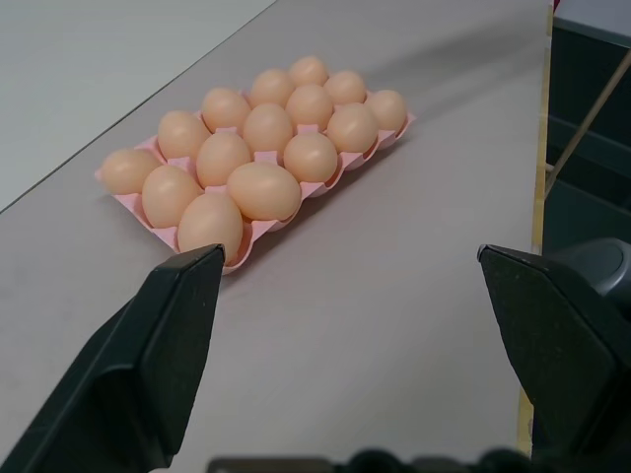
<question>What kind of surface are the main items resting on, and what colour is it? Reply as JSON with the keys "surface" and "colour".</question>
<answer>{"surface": "tabletop", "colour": "grey"}</answer>
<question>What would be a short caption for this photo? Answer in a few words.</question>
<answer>Eggs in a pink tray</answer>
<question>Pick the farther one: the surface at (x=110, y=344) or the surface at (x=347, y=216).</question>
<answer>The surface at (x=347, y=216).</answer>
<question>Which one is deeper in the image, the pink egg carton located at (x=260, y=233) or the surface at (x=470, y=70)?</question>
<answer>The surface at (x=470, y=70).</answer>
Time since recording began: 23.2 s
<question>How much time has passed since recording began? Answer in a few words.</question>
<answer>23.2 s</answer>
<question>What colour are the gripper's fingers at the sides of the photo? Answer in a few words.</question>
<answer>Black</answer>
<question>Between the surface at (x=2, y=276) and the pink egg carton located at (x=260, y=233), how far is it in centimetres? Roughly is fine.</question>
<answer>17 centimetres.</answer>
